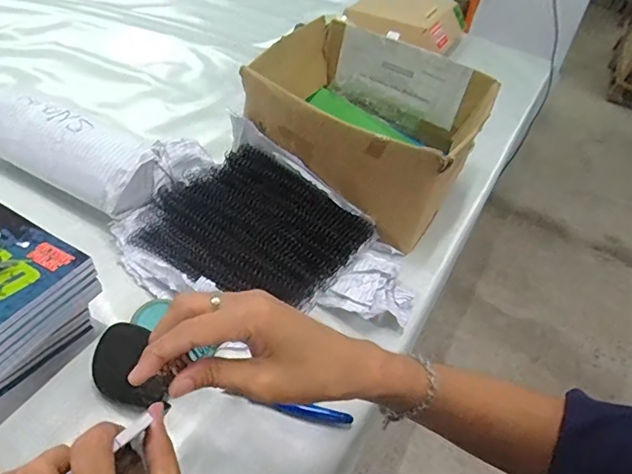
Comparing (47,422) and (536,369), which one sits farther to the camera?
(536,369)

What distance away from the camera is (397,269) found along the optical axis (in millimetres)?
564

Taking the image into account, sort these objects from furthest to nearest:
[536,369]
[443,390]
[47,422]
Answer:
[536,369]
[47,422]
[443,390]

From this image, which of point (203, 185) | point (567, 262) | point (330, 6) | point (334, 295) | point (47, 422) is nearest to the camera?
point (47, 422)

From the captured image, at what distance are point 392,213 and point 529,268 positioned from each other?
4.259ft

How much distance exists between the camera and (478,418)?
35.4 cm

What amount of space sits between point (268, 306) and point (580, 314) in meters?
1.533

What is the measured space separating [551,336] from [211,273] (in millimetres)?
1322

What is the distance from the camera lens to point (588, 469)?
326mm

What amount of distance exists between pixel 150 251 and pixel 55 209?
0.146 m

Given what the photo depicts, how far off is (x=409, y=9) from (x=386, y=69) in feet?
1.576

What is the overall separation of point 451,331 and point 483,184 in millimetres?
940

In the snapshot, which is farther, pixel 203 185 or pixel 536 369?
pixel 536 369

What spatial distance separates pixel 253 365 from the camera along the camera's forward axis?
0.981 ft

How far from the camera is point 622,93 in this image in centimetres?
235.4

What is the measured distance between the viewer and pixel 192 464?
0.411 m

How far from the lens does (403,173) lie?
1.771 ft

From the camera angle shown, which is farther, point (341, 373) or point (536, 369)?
point (536, 369)

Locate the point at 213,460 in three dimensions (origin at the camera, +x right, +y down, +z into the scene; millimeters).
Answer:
(-89, 193, 416)

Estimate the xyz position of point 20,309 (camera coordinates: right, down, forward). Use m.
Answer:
(-0.245, 0.060, 0.391)

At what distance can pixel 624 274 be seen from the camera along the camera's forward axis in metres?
1.697

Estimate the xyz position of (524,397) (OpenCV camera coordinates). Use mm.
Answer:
(162, 125, 379)

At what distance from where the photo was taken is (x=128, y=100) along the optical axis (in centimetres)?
78.6
